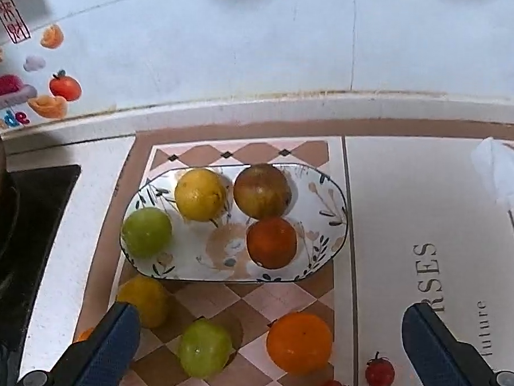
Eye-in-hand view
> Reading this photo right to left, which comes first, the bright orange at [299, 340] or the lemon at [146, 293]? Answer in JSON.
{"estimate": "the bright orange"}
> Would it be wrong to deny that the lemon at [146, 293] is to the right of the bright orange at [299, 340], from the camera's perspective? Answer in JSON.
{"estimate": "no"}
